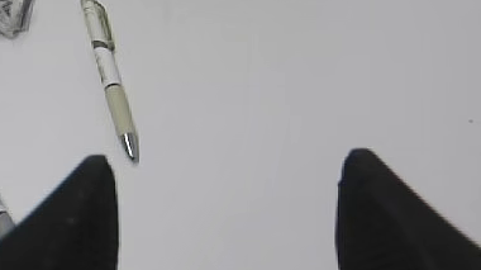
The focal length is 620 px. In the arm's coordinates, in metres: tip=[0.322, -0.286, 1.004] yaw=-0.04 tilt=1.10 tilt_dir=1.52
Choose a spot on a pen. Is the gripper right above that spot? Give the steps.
Pen: pixel (96, 18)
Spot straight below the gripper: below the picture
Error right in the picture ~ -0.083 m
Error up in the picture ~ 0.247 m
Picture right, in the arm's axes = (cos(yaw), sin(yaw)) = (cos(-0.04), sin(-0.04)) = (0.999, -0.040)
Picture up, in the arm's axes = (-sin(yaw), cos(yaw)) = (0.040, 0.999)
Move = error right * picture right + error up * picture up = -0.083 * (0.999, -0.040) + 0.247 * (0.040, 0.999) = (-0.073, 0.250) m
Target = tip + move = (0.322, -0.286) + (-0.073, 0.250) = (0.249, -0.036) m
Length of the move = sqrt((-0.073)**2 + 0.250**2) = 0.260 m
Lined up (within 0.02 m)? 0.260 >= 0.02, so no
